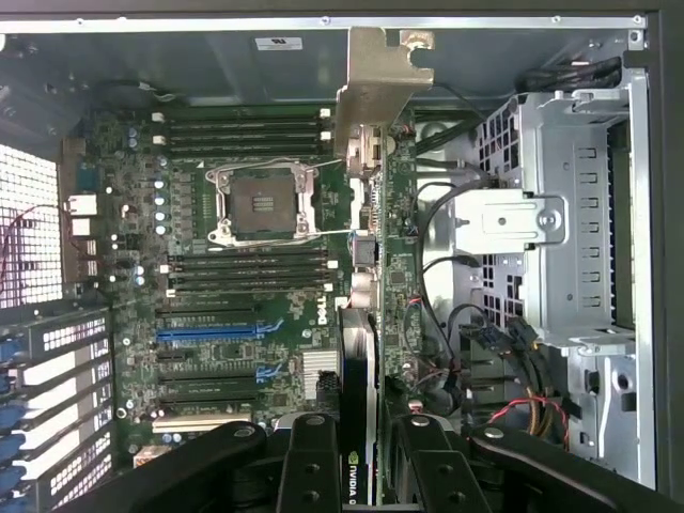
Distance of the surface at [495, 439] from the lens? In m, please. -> About 0.097 metres
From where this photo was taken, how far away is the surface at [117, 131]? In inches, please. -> About 15.0 inches
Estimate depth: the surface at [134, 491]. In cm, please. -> About 7.6 centimetres
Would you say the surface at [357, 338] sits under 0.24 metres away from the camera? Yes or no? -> Yes
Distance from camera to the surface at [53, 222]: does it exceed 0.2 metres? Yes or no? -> Yes
